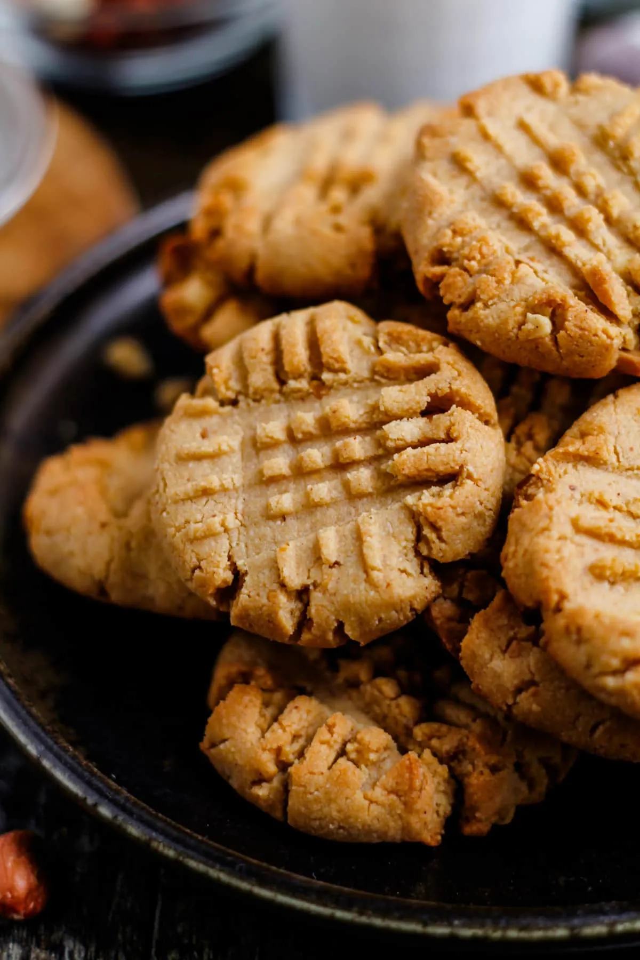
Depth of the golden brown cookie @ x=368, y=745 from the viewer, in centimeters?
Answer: 26.8 cm
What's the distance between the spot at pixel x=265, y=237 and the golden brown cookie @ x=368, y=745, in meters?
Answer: 0.104 m
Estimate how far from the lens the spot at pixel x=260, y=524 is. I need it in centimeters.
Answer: 27.1 cm
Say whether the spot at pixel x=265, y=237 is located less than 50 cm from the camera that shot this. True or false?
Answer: True
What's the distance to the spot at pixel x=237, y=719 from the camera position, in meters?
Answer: 0.275 m
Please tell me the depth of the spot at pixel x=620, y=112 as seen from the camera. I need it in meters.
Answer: 0.287 m
